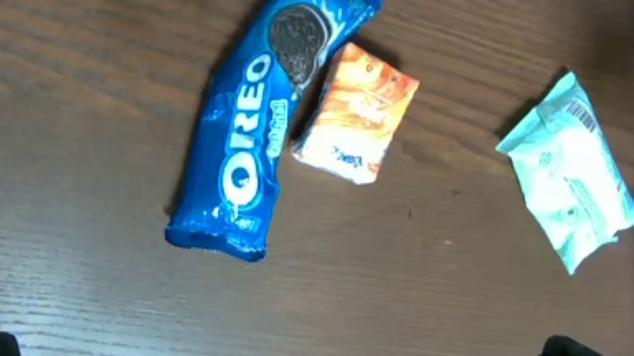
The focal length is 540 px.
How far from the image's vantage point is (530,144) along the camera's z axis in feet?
1.271

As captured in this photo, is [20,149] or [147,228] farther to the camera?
[147,228]

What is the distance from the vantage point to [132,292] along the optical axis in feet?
1.029

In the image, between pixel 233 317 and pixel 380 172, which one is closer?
pixel 233 317

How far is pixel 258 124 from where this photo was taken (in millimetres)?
297

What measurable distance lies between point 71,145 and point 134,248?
0.070 m

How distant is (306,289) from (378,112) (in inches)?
4.87

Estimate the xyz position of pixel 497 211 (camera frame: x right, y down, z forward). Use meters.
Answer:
(0.130, 0.024, 0.400)

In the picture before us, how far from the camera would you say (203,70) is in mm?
317

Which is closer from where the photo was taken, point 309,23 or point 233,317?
point 309,23

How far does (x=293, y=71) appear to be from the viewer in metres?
0.298

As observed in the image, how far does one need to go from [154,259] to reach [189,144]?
73 mm

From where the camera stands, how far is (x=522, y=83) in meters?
0.398

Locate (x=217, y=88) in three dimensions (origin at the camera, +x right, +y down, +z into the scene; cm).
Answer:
(-5.7, -5.1, 30.3)

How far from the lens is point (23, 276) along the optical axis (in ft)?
0.954

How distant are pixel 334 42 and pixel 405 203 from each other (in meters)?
0.124

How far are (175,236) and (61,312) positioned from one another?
0.260ft

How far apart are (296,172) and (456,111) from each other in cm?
12.4

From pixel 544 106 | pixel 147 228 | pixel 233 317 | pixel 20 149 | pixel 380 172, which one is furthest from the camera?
pixel 544 106

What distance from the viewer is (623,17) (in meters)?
0.425

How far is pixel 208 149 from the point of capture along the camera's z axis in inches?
11.88

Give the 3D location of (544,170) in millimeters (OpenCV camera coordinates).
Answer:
(161, -5, 395)

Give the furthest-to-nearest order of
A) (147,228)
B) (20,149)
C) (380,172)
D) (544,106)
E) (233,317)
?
(544,106), (380,172), (233,317), (147,228), (20,149)
